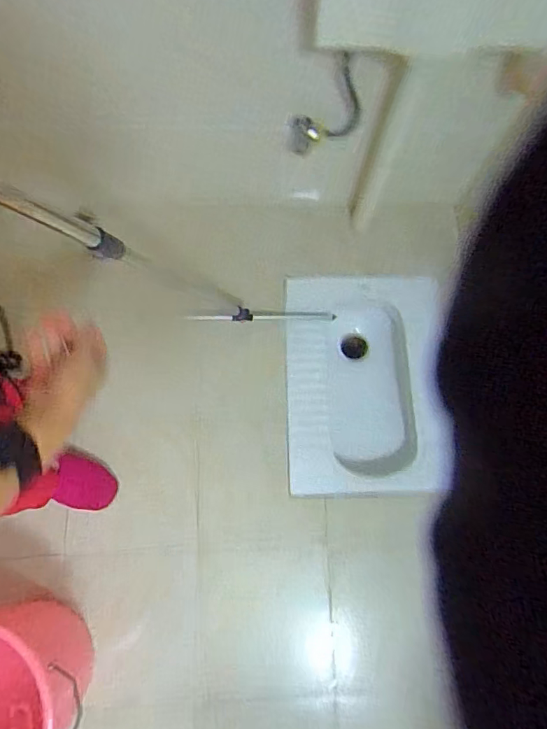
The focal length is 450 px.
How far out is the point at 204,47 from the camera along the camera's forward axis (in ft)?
2.70

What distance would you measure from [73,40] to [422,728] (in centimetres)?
154.1

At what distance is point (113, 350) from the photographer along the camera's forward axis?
1056mm

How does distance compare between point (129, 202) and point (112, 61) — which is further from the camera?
point (129, 202)

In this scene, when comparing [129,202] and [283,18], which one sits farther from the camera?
[129,202]

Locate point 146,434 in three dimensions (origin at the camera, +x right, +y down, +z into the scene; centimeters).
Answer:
(-29.5, 16.2, 105.3)

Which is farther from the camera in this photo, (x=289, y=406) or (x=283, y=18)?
(x=289, y=406)

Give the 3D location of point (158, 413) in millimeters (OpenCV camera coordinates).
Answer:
(-270, 116, 1063)

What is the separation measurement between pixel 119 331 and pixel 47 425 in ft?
2.28

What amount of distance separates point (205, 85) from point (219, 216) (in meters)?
0.34

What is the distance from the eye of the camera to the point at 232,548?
1019 millimetres

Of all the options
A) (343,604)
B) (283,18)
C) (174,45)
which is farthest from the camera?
(343,604)

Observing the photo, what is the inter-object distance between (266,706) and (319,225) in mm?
1115

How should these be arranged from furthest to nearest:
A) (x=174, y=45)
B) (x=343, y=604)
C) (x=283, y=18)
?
(x=343, y=604)
(x=174, y=45)
(x=283, y=18)

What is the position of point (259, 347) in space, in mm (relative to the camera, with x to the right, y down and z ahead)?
(-35, -42, 1112)

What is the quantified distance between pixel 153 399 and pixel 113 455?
0.15 meters

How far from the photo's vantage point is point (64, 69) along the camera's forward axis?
860 millimetres

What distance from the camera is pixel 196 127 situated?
0.98 meters

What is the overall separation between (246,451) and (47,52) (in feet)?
2.90

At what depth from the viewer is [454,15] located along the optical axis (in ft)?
2.24

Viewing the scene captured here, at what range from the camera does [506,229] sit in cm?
104.4

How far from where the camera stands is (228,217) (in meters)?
1.19

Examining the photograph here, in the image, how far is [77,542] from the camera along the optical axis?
39.34 inches
